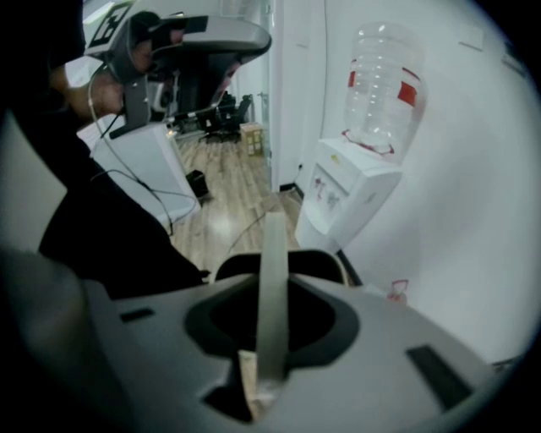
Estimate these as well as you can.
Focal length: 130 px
Could you check if point (333, 243) is closer to the camera than 30 cm?
=> No.
Which of point (195, 179) and point (166, 201) is at the front, depth-wise?
=> point (166, 201)
Can you tell how far point (355, 130) is from the camera in cm? No need to be exact. Number only.
=> 40
I need to know: is point (173, 176) nearer the camera than point (366, 276) is?
=> No.
